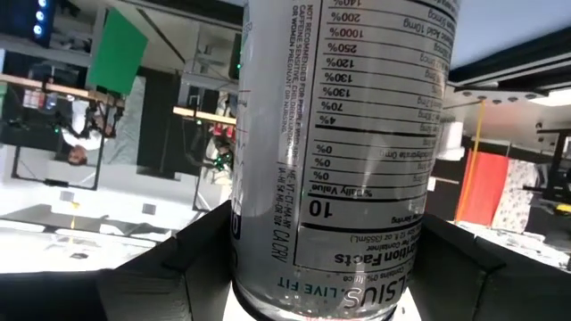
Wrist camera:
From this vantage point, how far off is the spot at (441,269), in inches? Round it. Approximately 3 inches.
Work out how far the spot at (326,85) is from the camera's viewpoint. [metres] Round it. Approximately 0.06 metres.
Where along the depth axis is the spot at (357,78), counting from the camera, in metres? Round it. Approximately 0.06 metres.
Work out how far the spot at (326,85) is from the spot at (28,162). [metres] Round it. Approximately 4.20 metres.
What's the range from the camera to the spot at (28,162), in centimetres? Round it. Approximately 313 centimetres.
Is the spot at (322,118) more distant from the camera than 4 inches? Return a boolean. False
